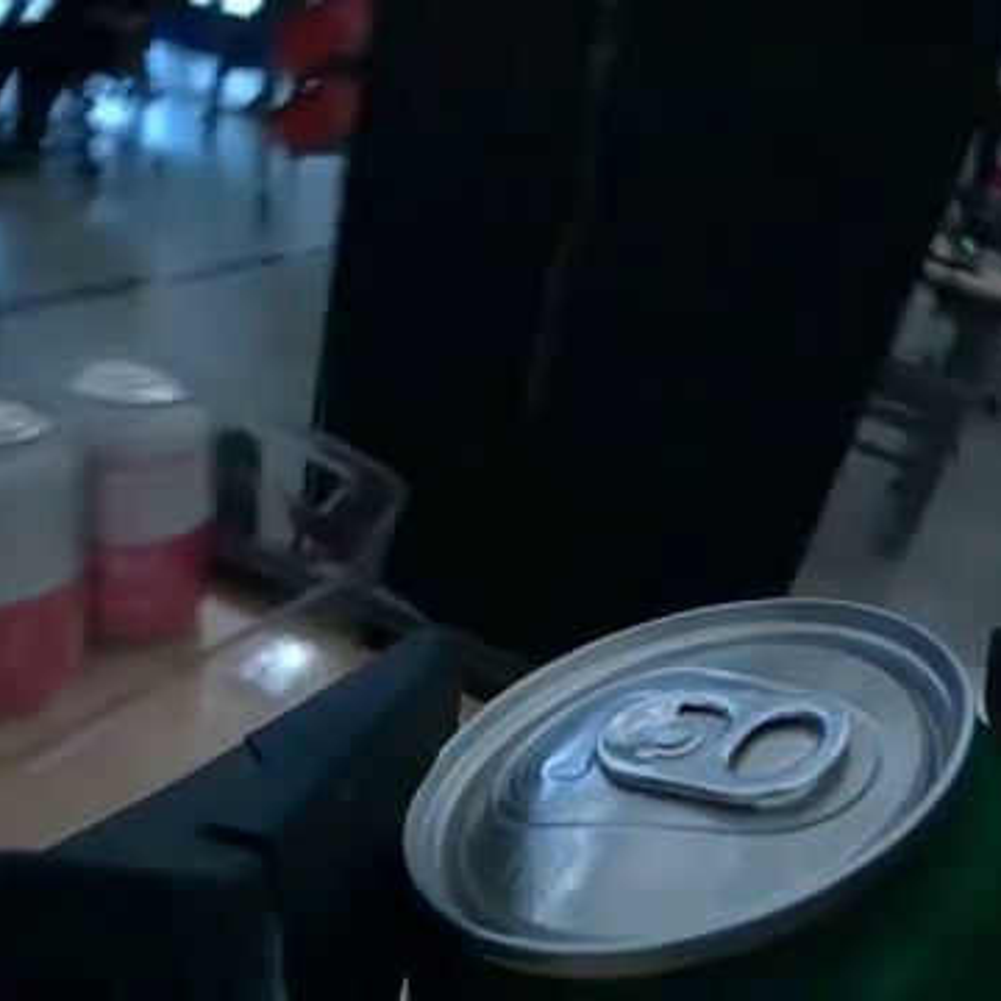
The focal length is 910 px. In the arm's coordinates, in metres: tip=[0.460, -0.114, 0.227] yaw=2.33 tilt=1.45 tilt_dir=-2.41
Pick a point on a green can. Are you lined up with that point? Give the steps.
Green can: at (724, 816)
Spot straight below the gripper: (713, 660)
Gap right in the picture: about -0.002 m
Gap up in the picture: about -0.028 m
Picture right, in the arm's axes = (cos(yaw), sin(yaw)) = (cos(2.33), sin(2.33)) = (-0.688, 0.725)
Picture up, in the arm's axes = (-sin(yaw), cos(yaw)) = (-0.725, -0.688)
Move = gap right * picture right + gap up * picture up = -0.002 * (-0.688, 0.725) + (-0.028) * (-0.725, -0.688) = (0.022, 0.018) m
Goal = tip + move = (0.460, -0.114) + (0.022, 0.018) = (0.482, -0.096) m
Distance to move = sqrt(0.022^2 + 0.018^2) = 0.028 m
Lined up (within 0.02 m)? 0.028 >= 0.02, so no
